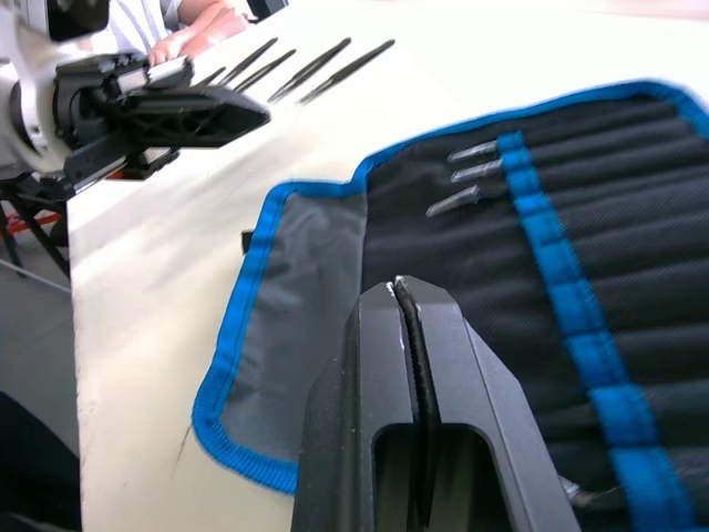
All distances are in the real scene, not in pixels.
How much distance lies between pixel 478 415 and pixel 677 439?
0.084m

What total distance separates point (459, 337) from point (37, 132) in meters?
0.241

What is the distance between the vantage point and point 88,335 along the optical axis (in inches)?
9.56

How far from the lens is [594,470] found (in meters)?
0.110

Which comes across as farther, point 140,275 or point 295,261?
point 140,275

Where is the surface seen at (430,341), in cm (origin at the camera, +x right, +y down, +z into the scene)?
(1.2, 1.2, 6.8)

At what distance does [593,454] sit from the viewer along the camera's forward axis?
112mm

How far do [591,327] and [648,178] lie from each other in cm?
7.5

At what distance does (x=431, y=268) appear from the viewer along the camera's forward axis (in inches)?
7.07

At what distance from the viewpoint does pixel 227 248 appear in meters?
0.253

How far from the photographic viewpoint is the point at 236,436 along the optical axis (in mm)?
150

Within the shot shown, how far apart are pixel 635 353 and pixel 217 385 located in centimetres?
13.9

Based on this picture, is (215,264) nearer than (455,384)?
No

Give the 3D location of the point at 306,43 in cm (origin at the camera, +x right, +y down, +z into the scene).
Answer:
(-5.3, -24.5, 48.6)

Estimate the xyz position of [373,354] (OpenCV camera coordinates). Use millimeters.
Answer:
(3, 14, 66)

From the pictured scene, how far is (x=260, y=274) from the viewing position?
0.652 feet

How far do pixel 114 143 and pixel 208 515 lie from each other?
0.182 m

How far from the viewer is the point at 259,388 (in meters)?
0.162

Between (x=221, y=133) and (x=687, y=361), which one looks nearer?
(x=687, y=361)

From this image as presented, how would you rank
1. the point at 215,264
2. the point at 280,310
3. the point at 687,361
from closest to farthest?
the point at 687,361
the point at 280,310
the point at 215,264

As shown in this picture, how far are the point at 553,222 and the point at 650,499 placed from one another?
0.099m

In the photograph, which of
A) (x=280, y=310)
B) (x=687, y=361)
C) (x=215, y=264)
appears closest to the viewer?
(x=687, y=361)

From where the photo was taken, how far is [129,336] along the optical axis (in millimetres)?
228
